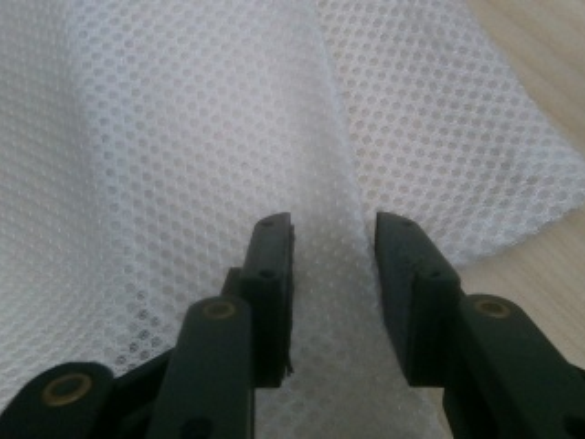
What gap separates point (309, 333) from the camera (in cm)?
9.1

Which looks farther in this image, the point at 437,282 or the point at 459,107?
the point at 459,107

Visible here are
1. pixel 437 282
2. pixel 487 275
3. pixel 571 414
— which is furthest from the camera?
pixel 487 275

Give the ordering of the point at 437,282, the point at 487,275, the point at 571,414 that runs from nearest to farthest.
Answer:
1. the point at 571,414
2. the point at 437,282
3. the point at 487,275

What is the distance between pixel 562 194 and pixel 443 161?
0.028m

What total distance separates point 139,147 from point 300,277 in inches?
2.10

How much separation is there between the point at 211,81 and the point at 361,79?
4.0cm

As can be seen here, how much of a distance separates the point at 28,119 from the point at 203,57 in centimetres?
5.1

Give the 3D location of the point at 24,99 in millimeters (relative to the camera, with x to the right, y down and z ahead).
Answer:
(-74, -33, 110)

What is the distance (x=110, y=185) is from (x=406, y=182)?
75mm

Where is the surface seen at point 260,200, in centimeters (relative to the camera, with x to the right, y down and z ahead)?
(-0.8, -0.5, 9.9)

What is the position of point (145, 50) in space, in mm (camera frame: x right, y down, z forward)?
(-40, -46, 109)

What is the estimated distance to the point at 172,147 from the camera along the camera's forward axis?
0.103m

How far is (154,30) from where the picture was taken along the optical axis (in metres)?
0.110

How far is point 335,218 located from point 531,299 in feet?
0.214

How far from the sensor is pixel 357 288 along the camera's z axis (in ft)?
0.303

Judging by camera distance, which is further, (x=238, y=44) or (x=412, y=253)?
(x=238, y=44)

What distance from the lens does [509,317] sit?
0.214 ft

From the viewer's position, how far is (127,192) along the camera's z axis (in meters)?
0.100

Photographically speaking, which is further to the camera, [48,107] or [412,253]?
[48,107]

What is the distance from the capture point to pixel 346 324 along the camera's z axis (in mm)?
91

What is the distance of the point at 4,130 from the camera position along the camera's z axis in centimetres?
10.9

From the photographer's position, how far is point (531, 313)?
0.113 meters
